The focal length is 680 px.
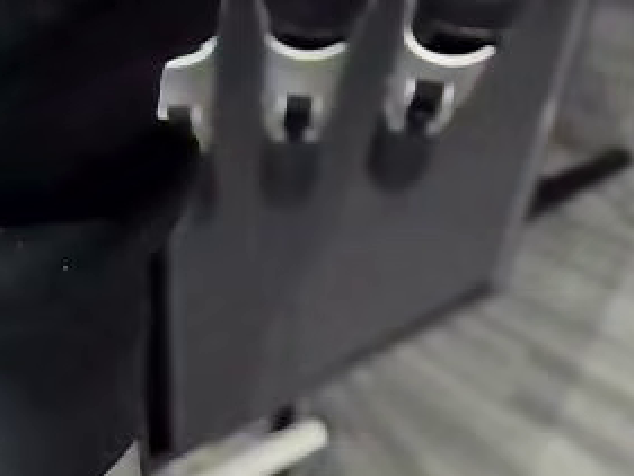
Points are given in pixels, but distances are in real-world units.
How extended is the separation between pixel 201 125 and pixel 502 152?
0.406 m

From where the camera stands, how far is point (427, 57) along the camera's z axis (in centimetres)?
15.6

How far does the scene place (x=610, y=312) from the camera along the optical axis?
2.455ft

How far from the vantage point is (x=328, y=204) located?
1.319 feet

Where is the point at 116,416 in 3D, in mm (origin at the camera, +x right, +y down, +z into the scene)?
(-20, 18, 66)

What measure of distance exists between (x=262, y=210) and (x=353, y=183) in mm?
68

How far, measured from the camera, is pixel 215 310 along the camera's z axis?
1.233 feet

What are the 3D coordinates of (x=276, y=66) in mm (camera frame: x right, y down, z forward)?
(-9, -39, 156)

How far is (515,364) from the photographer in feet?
2.838

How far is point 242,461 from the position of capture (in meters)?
1.109

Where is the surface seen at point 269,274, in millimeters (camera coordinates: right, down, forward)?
(-28, 21, 394)

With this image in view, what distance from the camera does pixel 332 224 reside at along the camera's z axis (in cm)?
41.3

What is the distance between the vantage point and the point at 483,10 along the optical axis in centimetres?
13.0

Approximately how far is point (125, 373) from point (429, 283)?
0.475 meters

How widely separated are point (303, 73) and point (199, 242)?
0.202 m

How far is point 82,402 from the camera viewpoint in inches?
2.41

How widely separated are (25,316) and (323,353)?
16.75 inches

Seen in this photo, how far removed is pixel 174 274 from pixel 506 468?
731mm
